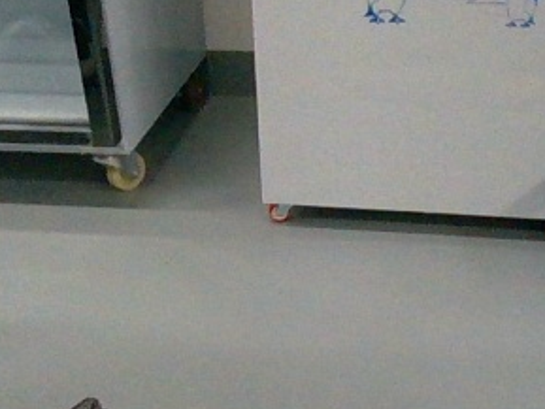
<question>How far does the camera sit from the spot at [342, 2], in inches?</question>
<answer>39.5 in</answer>
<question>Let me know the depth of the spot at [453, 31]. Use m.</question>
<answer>0.992 m</answer>
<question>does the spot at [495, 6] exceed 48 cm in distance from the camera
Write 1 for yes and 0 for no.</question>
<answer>1</answer>
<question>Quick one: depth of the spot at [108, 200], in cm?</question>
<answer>122.8 cm</answer>
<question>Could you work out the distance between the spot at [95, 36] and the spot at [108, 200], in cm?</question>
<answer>28.4 cm</answer>
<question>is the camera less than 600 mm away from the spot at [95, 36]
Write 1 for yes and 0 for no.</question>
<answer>0</answer>
